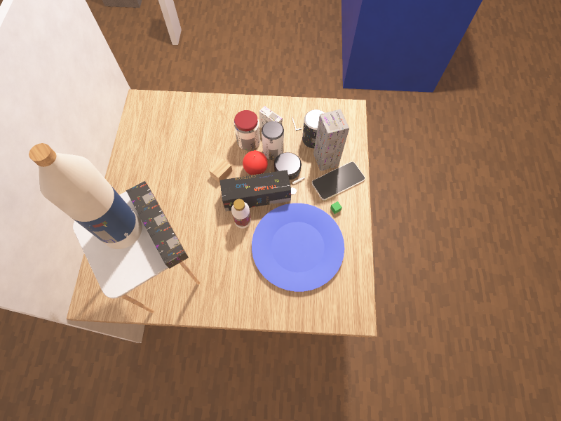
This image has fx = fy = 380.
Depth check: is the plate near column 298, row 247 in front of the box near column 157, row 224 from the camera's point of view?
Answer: No.
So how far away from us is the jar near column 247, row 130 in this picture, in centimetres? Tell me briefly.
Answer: Depth: 113.2 cm.
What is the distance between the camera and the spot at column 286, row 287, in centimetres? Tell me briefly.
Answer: 104.0 cm or so.
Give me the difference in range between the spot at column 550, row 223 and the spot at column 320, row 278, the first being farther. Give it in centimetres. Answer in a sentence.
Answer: It's 75.2 cm deeper.
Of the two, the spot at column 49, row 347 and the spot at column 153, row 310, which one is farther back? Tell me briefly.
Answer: Probably the spot at column 49, row 347.
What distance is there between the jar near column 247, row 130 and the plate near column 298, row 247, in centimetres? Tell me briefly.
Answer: About 37.8 cm.
